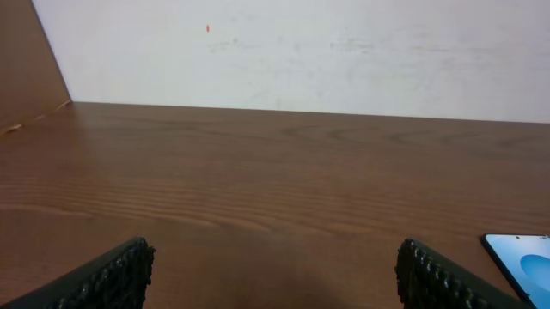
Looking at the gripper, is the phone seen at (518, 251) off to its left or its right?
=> right
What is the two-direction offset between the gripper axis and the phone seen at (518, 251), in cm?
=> right 25.1 cm and down 14.5 cm
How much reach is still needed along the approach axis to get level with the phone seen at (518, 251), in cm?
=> approximately 14.3 cm
